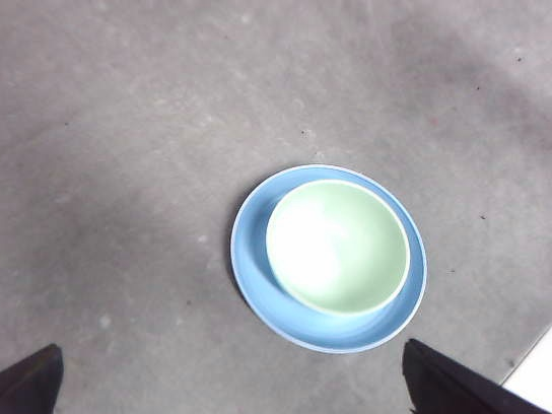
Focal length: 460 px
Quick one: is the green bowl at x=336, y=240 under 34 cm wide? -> Yes.
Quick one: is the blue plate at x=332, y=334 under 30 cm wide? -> Yes.
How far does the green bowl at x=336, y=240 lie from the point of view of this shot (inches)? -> 19.4 in.
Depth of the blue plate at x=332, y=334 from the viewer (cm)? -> 44.8 cm.
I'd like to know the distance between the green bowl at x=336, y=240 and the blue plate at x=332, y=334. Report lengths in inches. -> 4.0 in.
